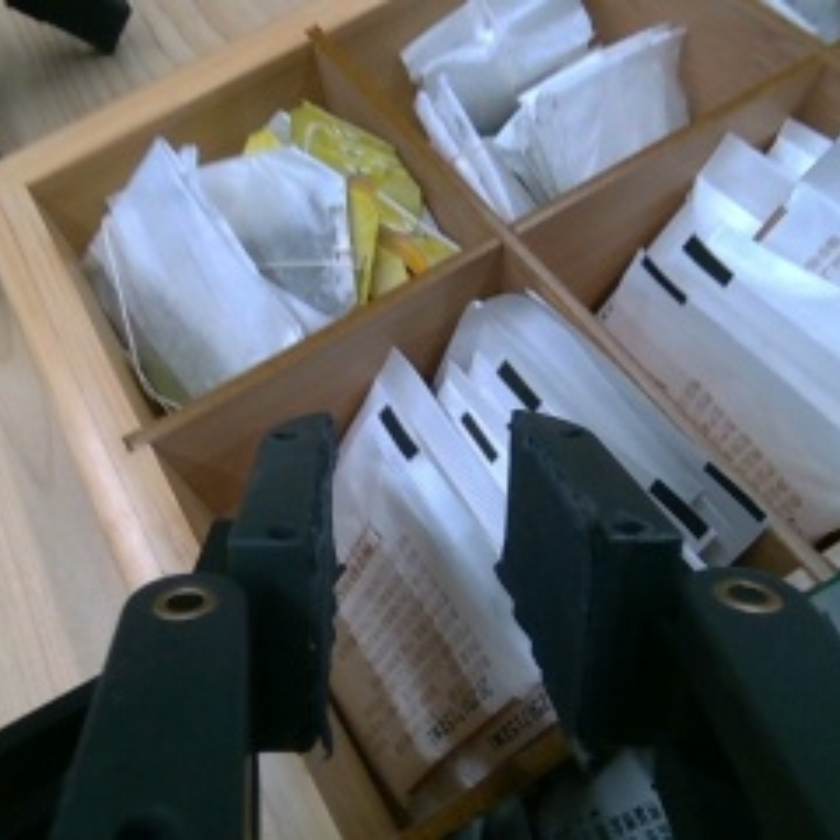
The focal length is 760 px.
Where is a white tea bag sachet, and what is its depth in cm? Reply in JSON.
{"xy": [435, 663], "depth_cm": 11.6}
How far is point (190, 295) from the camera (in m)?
0.143
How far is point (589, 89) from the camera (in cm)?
15.4
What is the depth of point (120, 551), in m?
0.114
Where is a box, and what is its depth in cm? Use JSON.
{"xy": [162, 463], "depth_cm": 12.2}
